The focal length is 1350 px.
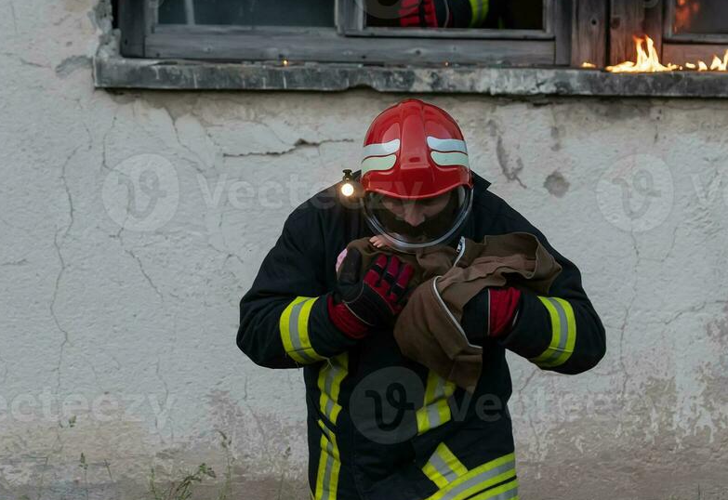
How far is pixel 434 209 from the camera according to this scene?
2.98 meters

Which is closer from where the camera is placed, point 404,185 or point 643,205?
point 404,185

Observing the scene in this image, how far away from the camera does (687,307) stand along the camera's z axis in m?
4.13

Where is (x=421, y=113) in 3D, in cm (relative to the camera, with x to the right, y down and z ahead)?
(13, -30, 299)

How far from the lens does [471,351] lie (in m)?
2.85

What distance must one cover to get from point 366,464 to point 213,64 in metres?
1.60

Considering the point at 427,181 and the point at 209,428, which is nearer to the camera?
the point at 427,181

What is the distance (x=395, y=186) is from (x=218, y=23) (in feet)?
5.48

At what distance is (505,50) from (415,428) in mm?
1730

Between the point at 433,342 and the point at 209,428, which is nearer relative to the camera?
the point at 433,342

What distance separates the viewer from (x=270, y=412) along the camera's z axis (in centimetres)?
417

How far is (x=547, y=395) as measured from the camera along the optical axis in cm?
415

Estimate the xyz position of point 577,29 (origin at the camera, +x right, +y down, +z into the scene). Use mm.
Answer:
(682, -704, 4274)

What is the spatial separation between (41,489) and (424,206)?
186cm

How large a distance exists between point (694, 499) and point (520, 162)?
3.84 ft

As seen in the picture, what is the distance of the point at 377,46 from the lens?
171 inches

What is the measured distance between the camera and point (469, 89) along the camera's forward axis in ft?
13.4

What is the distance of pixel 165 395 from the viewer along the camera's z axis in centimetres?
418

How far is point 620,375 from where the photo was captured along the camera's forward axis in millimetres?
4135

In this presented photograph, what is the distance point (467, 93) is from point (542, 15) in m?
0.57

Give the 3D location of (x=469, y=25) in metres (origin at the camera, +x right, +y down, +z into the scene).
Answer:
(0.34, -0.74, 4.41)
